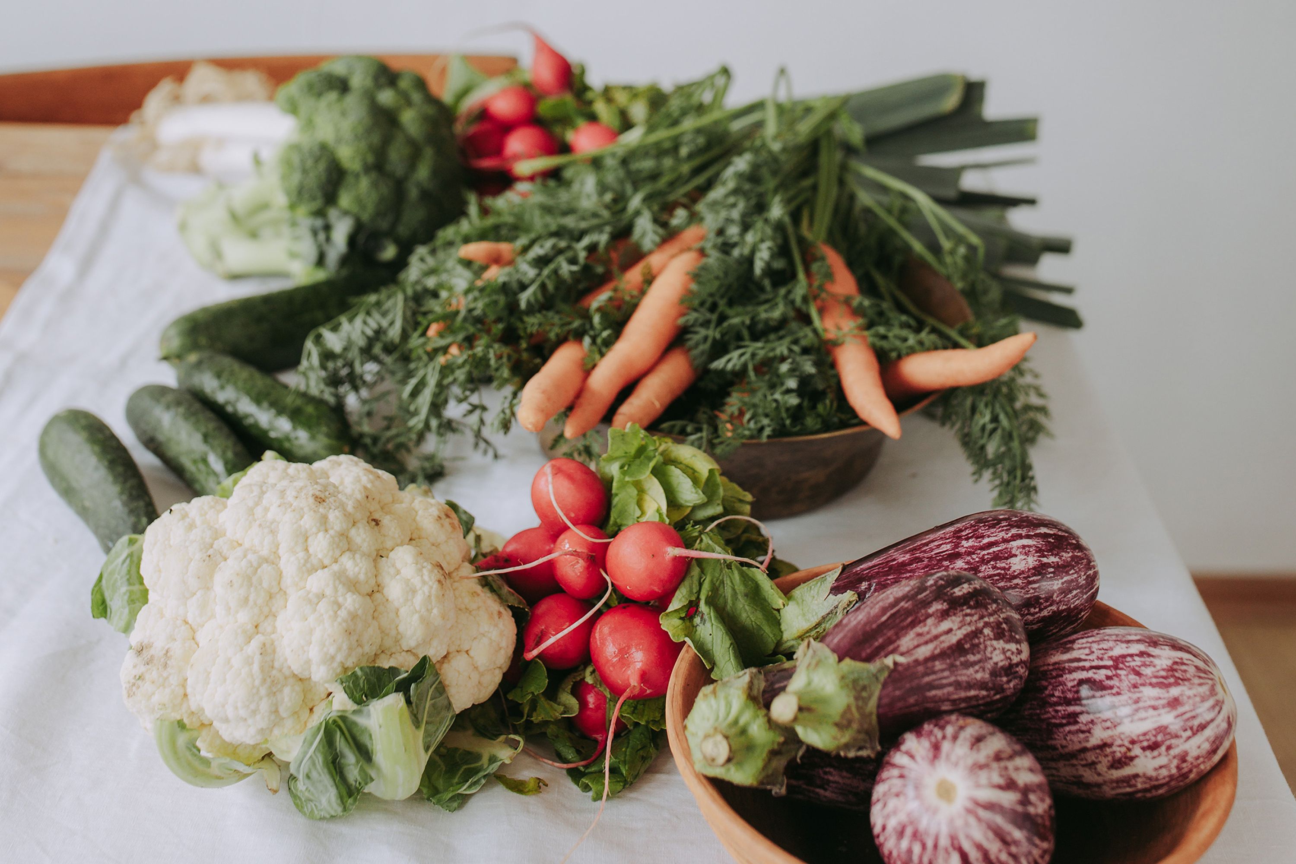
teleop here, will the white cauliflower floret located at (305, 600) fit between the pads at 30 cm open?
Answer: yep
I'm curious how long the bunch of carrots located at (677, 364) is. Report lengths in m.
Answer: 0.356 m
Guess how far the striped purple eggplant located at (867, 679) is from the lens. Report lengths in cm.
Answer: 36.0 cm
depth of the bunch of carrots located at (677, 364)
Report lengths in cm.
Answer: 60.7 cm
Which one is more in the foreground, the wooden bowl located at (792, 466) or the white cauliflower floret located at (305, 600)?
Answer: the white cauliflower floret
